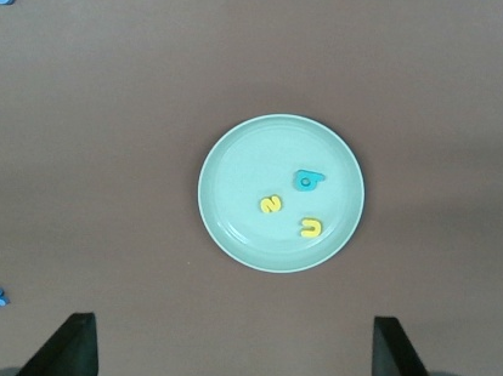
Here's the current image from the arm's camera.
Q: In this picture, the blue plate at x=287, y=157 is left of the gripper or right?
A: right
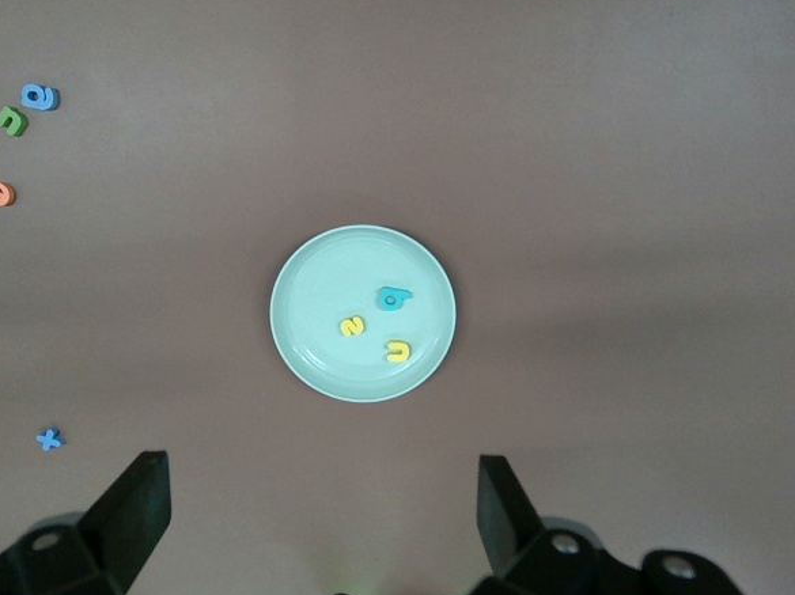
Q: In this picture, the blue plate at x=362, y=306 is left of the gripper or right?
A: right
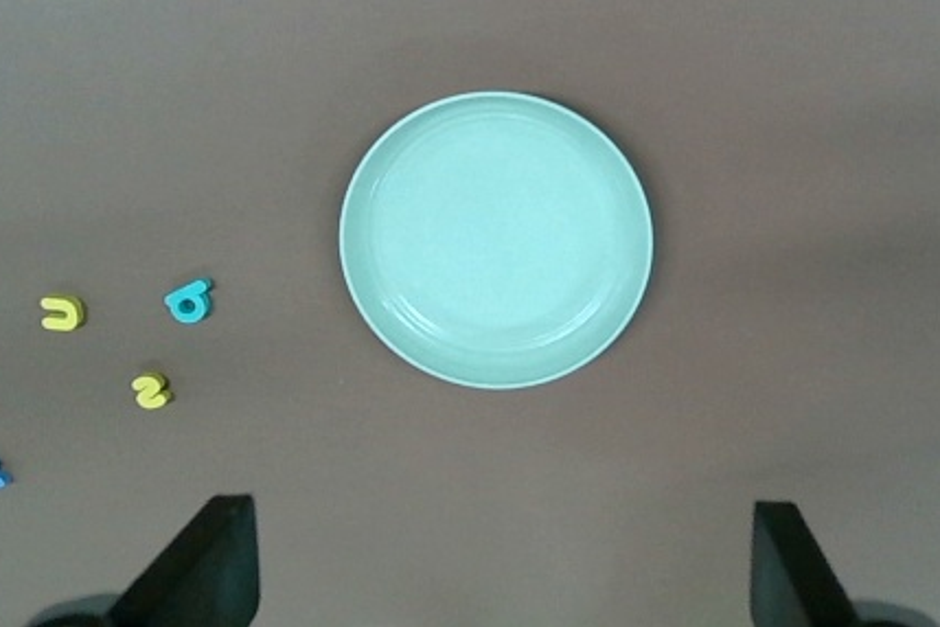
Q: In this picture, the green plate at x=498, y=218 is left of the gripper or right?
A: left
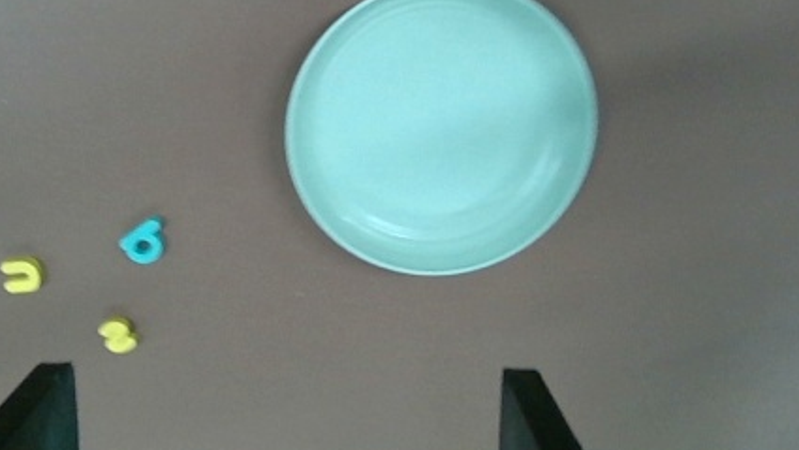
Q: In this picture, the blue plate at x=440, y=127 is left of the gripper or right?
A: right
